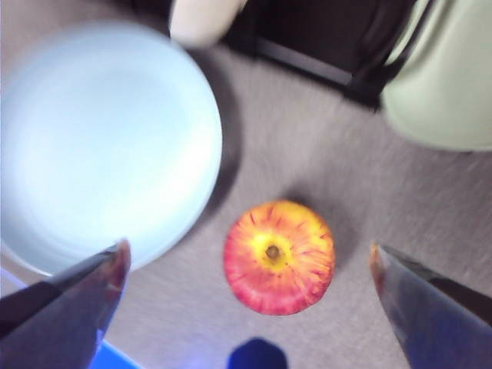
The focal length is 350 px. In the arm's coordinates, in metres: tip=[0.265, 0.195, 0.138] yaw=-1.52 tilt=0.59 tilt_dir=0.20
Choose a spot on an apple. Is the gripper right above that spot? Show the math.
Apple: at (279, 253)
Where the gripper would land: (262, 252)
Gap right in the picture: about 0.010 m
Gap up in the picture: about 0.000 m
Picture right, in the arm's axes = (cos(yaw), sin(yaw)) = (cos(-1.52), sin(-1.52)) = (0.051, -0.999)
Picture up, in the arm's axes = (-sin(yaw), cos(yaw)) = (0.999, 0.051)
Move = gap right * picture right + gap up * picture up = 0.010 * (0.051, -0.999) + 0.000 * (0.999, 0.051) = (0.001, -0.010) m
New position = tip + move = (0.265, 0.195) + (0.001, -0.010) = (0.266, 0.185) m
Distance to move = sqrt(0.001^2 + (-0.010)^2) = 0.010 m
Lined up (within 0.02 m)? 0.010 < 0.02, so yes
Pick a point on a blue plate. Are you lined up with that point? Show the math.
Blue plate: at (111, 134)
Where the gripper would land: (262, 252)
Gap right in the picture: about -0.124 m
Gap up in the picture: about 0.093 m
Picture right, in the arm's axes = (cos(yaw), sin(yaw)) = (cos(-1.52), sin(-1.52)) = (0.051, -0.999)
Picture up, in the arm's axes = (-sin(yaw), cos(yaw)) = (0.999, 0.051)
Move = gap right * picture right + gap up * picture up = -0.124 * (0.051, -0.999) + 0.093 * (0.999, 0.051) = (0.087, 0.129) m
New position = tip + move = (0.265, 0.195) + (0.087, 0.129) = (0.352, 0.324) m
Distance to move = sqrt(0.087^2 + 0.129^2) = 0.156 m
Lined up (within 0.02 m)? 0.156 >= 0.02, so no
